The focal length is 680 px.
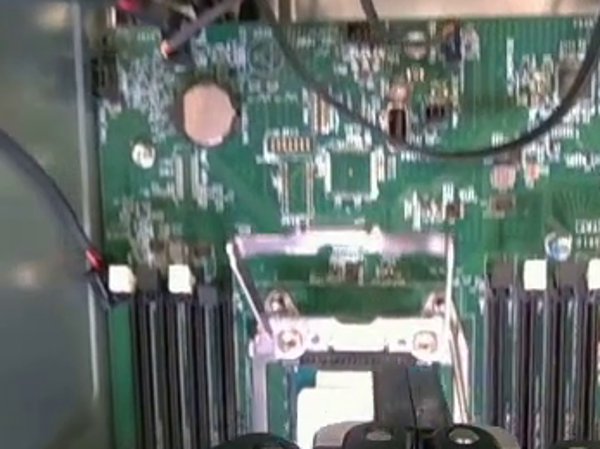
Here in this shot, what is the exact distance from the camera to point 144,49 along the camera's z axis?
0.784 feet

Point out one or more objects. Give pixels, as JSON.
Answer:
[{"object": "cpu", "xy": [332, 410]}]

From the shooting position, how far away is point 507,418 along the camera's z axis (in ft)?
0.765

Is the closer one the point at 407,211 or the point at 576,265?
the point at 576,265

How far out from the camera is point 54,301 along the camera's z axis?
225 mm

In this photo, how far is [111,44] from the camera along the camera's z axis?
0.241m

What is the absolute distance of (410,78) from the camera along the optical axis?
0.737ft

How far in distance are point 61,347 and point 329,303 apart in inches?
3.54

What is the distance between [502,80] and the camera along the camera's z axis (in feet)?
0.722

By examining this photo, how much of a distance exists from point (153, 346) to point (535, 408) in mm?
137

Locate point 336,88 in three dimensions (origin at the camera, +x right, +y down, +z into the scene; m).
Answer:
(0.013, -0.046, 0.230)

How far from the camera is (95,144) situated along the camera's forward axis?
0.808 feet

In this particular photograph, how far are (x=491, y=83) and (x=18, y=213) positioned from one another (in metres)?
0.153

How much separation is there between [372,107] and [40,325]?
0.126 m

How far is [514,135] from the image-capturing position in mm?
222

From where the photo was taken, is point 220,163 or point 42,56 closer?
point 42,56

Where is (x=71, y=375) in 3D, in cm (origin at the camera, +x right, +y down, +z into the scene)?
(-7.6, 5.1, 23.7)
